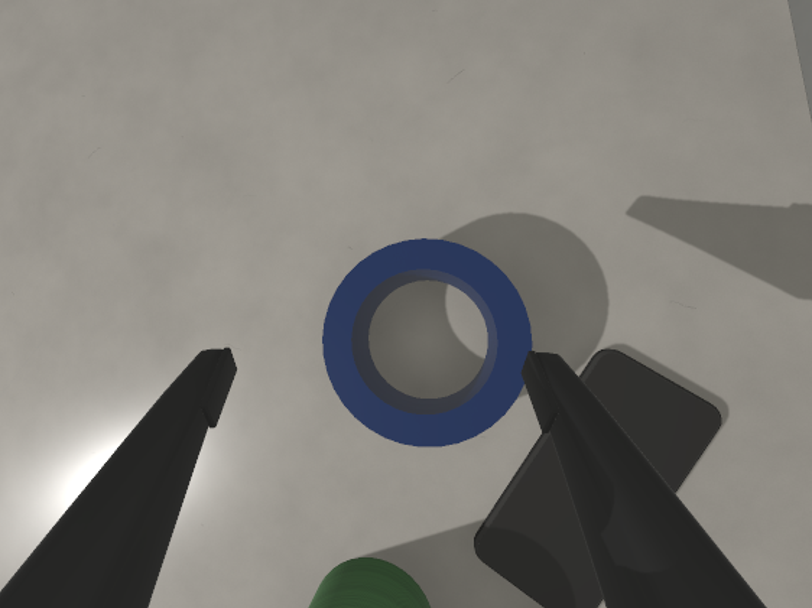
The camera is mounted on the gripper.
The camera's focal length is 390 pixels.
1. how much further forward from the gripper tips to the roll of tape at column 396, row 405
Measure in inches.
~2 in
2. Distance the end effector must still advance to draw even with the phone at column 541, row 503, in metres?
~0.03 m
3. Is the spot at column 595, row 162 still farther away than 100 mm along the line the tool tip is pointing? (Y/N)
Y
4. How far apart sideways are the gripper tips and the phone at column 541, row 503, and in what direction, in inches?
right: 4 in
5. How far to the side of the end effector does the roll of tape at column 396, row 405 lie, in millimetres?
right: 11 mm
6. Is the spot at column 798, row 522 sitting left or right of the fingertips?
right
